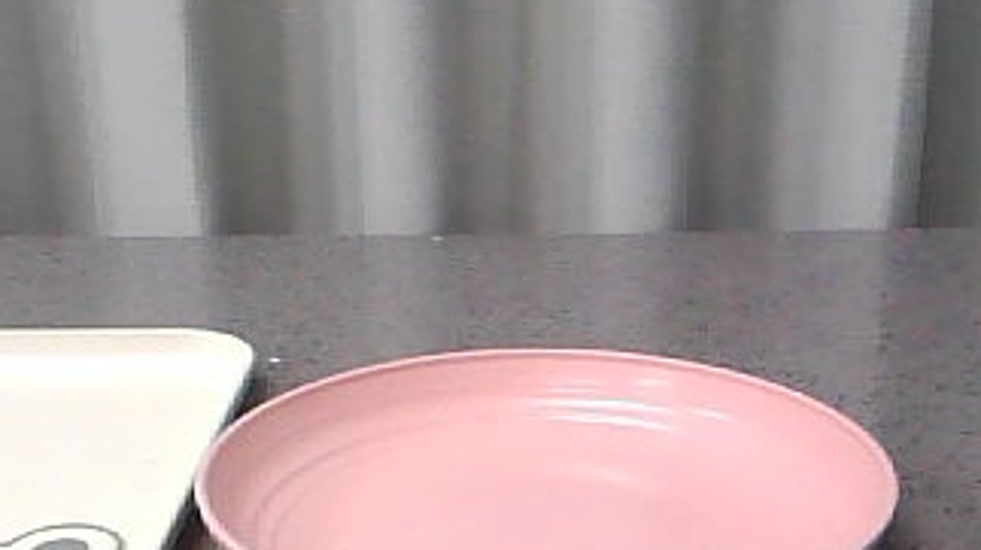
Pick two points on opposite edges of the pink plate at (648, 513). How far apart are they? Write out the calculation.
Actual size ≈ 18.2 cm
Opposite edges: (205, 513), (894, 513)
Size in pixels = 894 - 205 = 689 px
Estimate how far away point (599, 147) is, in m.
0.783
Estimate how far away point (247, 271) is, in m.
0.729
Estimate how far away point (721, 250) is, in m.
0.754
